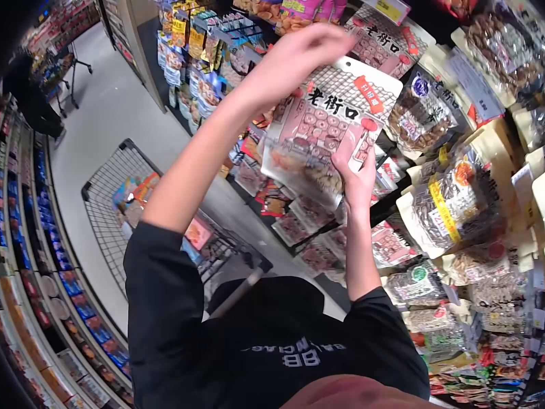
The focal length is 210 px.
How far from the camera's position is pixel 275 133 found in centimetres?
36.4

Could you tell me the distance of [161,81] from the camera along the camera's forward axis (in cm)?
134.9

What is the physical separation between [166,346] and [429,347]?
40.09 inches

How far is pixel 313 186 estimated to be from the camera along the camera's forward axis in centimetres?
39.7

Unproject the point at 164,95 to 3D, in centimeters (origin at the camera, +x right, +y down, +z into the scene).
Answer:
(-91.5, -91.0, 140.0)

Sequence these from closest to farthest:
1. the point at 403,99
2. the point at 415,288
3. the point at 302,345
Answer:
the point at 302,345
the point at 403,99
the point at 415,288

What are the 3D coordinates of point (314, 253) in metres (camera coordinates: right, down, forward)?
(0.217, 0.254, 1.063)

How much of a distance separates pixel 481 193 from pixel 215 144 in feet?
1.437

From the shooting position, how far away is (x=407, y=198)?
357 millimetres

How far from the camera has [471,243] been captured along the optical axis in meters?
0.317

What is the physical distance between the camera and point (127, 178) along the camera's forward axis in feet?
2.947

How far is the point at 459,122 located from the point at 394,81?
21.7 cm

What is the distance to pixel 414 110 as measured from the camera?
31.9cm

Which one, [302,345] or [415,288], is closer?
[302,345]

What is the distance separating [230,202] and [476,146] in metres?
1.385

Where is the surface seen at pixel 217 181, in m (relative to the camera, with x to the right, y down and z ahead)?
(-0.383, -0.159, 1.415)

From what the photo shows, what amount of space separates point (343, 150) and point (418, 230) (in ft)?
0.736

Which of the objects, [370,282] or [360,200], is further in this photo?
[370,282]

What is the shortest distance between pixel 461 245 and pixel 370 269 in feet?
0.926

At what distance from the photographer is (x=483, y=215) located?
0.241 m

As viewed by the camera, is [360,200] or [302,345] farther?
[360,200]

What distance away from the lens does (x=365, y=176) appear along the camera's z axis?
33.4 centimetres

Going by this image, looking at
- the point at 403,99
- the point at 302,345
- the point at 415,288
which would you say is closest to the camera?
the point at 302,345
